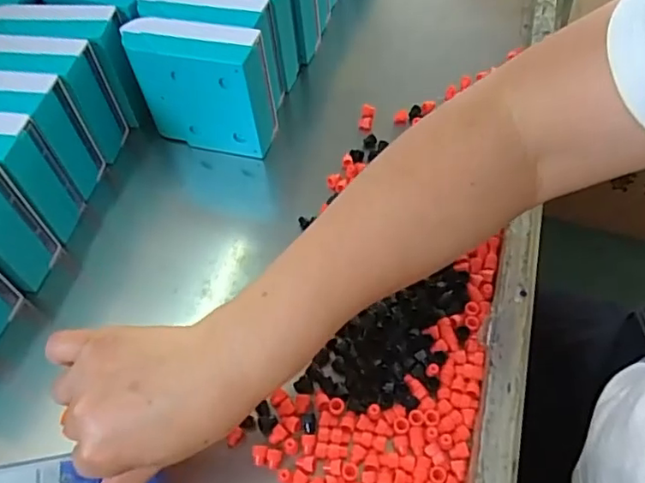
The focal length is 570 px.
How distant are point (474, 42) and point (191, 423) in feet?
1.649

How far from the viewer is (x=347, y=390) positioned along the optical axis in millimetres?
378

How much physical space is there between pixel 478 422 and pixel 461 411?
0.041 ft

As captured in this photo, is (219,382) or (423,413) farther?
(423,413)

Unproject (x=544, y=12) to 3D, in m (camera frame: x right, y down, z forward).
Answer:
(0.223, -0.230, 0.565)

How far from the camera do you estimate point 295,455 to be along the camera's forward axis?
0.359 meters

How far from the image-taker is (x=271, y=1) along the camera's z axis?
1.555 feet

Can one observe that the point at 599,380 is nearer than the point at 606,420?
No

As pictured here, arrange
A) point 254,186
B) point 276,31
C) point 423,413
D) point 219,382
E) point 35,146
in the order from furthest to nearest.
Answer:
1. point 254,186
2. point 276,31
3. point 35,146
4. point 423,413
5. point 219,382

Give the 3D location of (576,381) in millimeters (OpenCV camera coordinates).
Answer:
(196, 108, 440)

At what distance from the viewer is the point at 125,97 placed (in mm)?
520

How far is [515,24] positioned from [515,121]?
36.9cm

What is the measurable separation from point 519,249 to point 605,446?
14.1 centimetres

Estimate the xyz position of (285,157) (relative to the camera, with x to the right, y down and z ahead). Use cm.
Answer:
(-3.7, -8.6, 57.6)

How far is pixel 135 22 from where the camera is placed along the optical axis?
0.464 metres

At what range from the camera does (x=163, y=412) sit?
0.934ft

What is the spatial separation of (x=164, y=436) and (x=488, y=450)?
0.189m

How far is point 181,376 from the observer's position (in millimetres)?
293

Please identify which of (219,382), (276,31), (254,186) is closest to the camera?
(219,382)

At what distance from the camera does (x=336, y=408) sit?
370 mm

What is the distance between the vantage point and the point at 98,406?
0.934 feet

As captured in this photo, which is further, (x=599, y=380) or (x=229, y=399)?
(x=599, y=380)

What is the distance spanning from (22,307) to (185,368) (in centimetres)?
21.9
